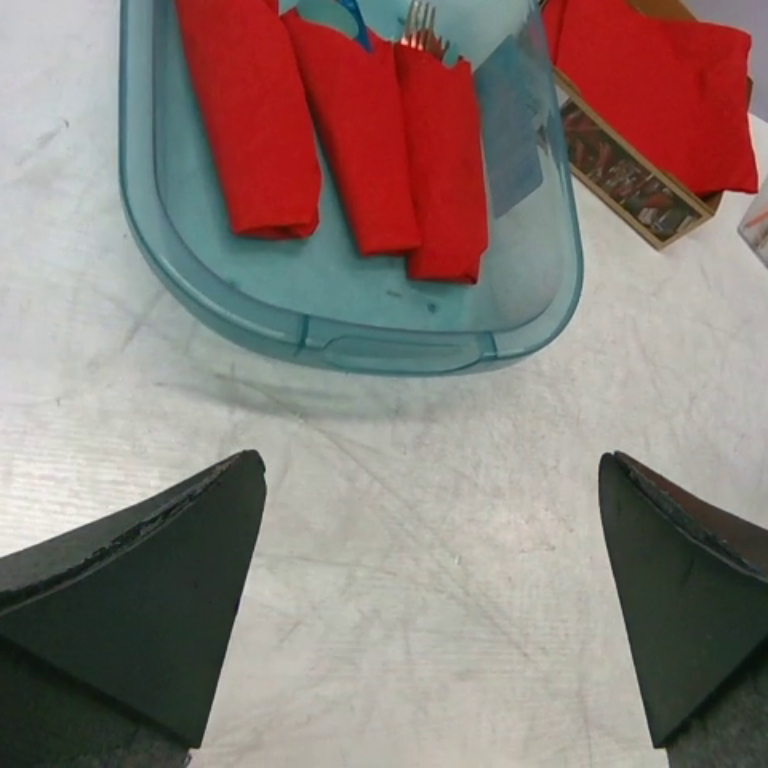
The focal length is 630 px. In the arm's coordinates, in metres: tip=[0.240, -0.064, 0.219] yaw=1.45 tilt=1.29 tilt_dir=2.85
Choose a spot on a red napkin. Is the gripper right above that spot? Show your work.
Red napkin: pixel (239, 52)
Going straight down, the gripper lands at: (244, 547)
Error right in the image: about -0.046 m
Error up in the image: about 0.271 m
Image right, in the arm's axes = (cos(yaw), sin(yaw)) = (cos(1.45), sin(1.45)) = (0.121, 0.993)
Image up, in the arm's axes = (-sin(yaw), cos(yaw)) = (-0.993, 0.121)
Move = error right * image right + error up * image up = -0.046 * (0.121, 0.993) + 0.271 * (-0.993, 0.121) = (-0.275, -0.013) m
Target = tip + move = (0.240, -0.064) + (-0.275, -0.013) = (-0.035, -0.077) m
Length of the move = sqrt((-0.275)^2 + (-0.013)^2) = 0.275 m
Lined up (within 0.02 m)? 0.275 >= 0.02, so no
